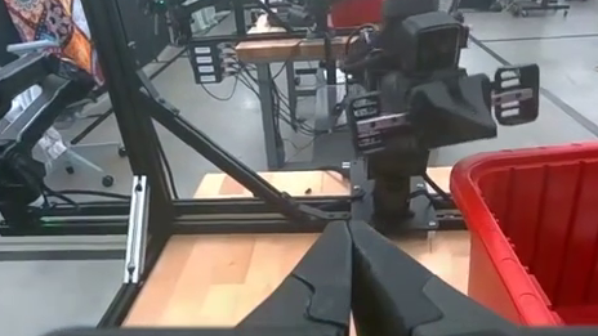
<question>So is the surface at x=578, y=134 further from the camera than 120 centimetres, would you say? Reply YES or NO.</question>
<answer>YES</answer>
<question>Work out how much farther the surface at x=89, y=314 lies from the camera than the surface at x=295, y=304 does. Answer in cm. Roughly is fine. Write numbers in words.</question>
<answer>One hundred sixty centimetres</answer>
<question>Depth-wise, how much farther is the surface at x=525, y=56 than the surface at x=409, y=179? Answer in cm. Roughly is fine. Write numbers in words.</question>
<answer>Three hundred fifty-nine centimetres</answer>
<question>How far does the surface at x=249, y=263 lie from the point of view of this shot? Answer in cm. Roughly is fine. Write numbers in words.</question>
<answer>Sixty centimetres</answer>
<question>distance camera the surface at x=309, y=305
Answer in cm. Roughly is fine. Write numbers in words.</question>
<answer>Six centimetres</answer>
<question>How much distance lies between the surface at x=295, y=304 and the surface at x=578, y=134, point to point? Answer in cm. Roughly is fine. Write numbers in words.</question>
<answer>Three hundred thirty-three centimetres</answer>
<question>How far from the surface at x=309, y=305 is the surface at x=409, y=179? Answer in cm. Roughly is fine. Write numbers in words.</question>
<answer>Fifty-seven centimetres</answer>
